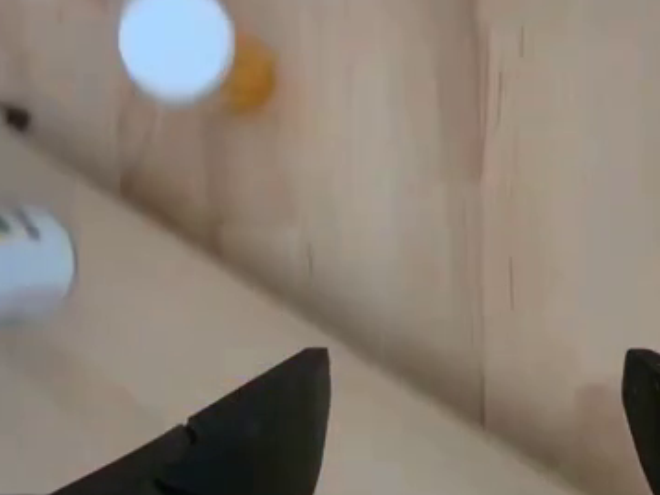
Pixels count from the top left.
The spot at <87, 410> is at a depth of 29.0 centimetres.
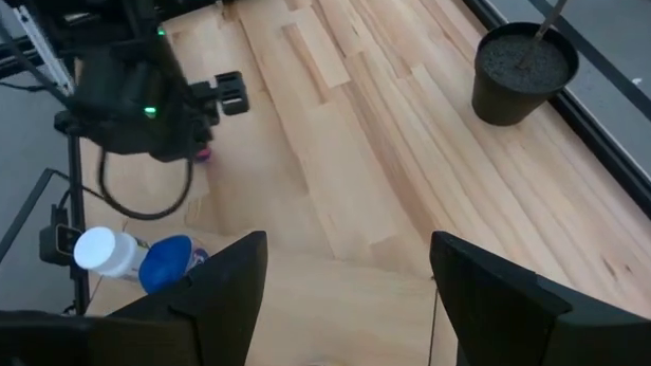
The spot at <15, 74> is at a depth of 67.7 centimetres.
